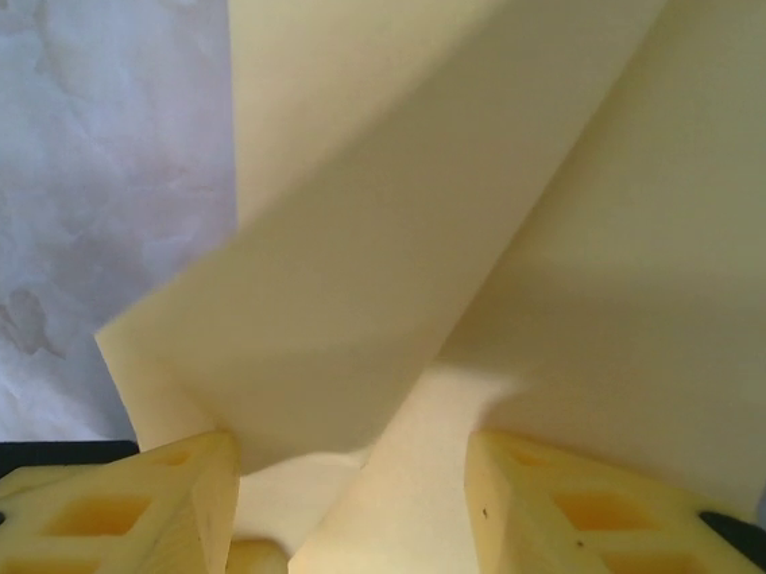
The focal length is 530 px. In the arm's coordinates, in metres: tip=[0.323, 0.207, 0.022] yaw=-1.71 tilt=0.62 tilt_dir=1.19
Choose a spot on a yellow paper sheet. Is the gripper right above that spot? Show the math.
Yellow paper sheet: pixel (293, 338)
Where the gripper would land: (369, 440)
Error right in the picture ~ -0.012 m
Error up in the picture ~ 0.020 m
Picture right, in the arm's axes = (cos(yaw), sin(yaw)) = (cos(-1.71), sin(-1.71)) = (-0.139, -0.990)
Picture up, in the arm's axes = (-sin(yaw), cos(yaw)) = (0.990, -0.139)
Move = error right * picture right + error up * picture up = -0.012 * (-0.139, -0.990) + 0.020 * (0.990, -0.139) = (0.021, 0.009) m
New position = tip + move = (0.323, 0.207) + (0.021, 0.009) = (0.344, 0.216) m
Length of the move = sqrt(0.021**2 + 0.009**2) = 0.023 m
Lined up (within 0.02 m)? 0.023 >= 0.02, so no
